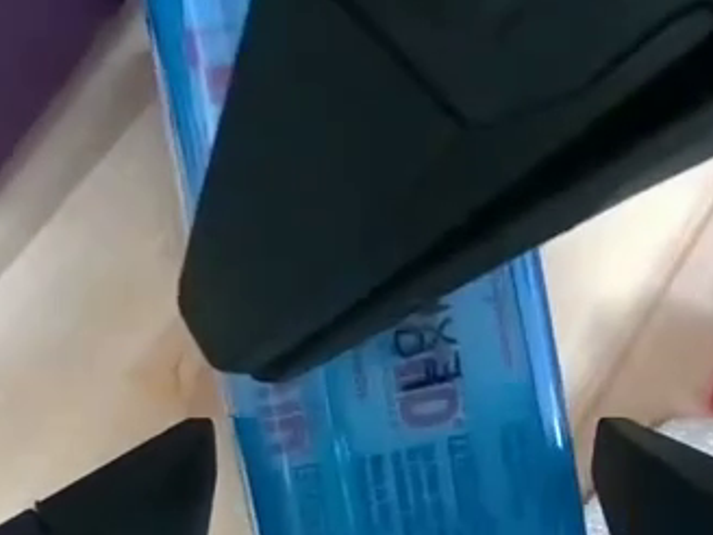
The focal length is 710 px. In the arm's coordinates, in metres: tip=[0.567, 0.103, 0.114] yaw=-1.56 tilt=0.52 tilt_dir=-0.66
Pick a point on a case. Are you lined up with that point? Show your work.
Case: pixel (414, 490)
Where the gripper would land: (427, 461)
Gap right in the image ~ -0.004 m
Gap up in the image ~ -0.003 m
Image right, in the arm's axes = (cos(yaw), sin(yaw)) = (cos(-1.56), sin(-1.56)) = (0.011, -1.000)
Image up, in the arm's axes = (-sin(yaw), cos(yaw)) = (1.000, 0.011)
Move = gap right * image right + gap up * image up = -0.004 * (0.011, -1.000) + (-0.003) * (1.000, 0.011) = (-0.003, 0.004) m
New position = tip + move = (0.567, 0.103) + (-0.003, 0.004) = (0.564, 0.107) m
Length of the move = sqrt((-0.003)**2 + 0.004**2) = 0.005 m
Lined up (within 0.02 m)? 0.005 < 0.02, so yes
